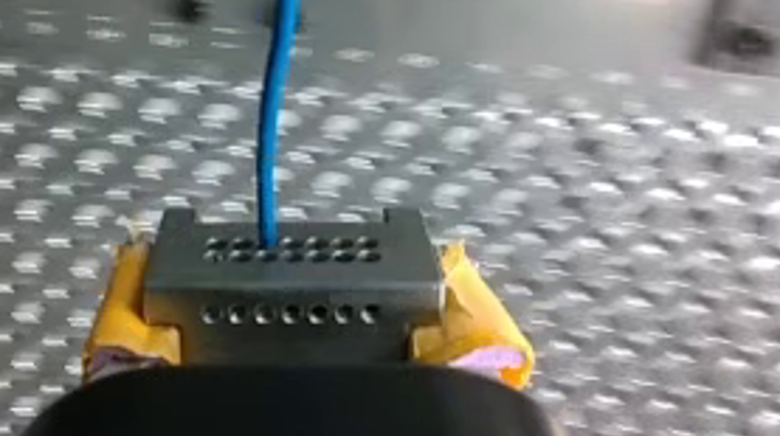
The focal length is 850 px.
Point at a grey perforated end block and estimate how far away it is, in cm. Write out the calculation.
Position in the image: (316, 299)
Opposite edges: (145, 285), (440, 285)
Apparent span = 440 - 145 = 295 px
True span: about 4.1 cm
Depth = focal length * true span / apparent span = 850 * 4.1 / 295 = 11.8 cm
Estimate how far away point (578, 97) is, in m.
0.267
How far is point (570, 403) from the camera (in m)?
0.305
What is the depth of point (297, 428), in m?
0.077
